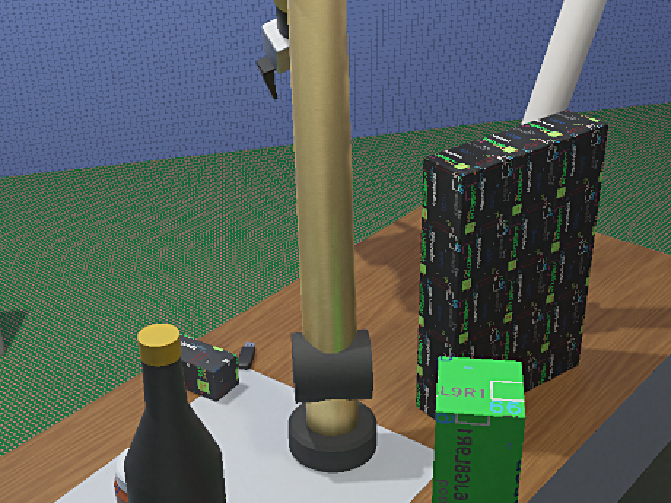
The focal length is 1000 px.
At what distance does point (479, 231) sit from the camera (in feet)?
3.245

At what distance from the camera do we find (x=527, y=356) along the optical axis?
1122mm

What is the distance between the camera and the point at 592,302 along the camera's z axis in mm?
1317

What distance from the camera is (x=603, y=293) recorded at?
1.336 metres

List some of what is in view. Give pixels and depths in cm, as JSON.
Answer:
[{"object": "box", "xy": [509, 248], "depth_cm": 102.9}]

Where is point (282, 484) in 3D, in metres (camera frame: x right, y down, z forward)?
(-0.054, 0.236, 1.013)

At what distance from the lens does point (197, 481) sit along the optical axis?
2.418 ft

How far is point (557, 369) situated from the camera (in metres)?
1.170

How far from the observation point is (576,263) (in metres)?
1.111

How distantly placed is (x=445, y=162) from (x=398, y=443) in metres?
0.308

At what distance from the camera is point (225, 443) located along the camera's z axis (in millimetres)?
1069

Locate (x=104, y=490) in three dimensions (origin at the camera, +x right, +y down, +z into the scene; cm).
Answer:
(-23.5, 24.3, 100.5)
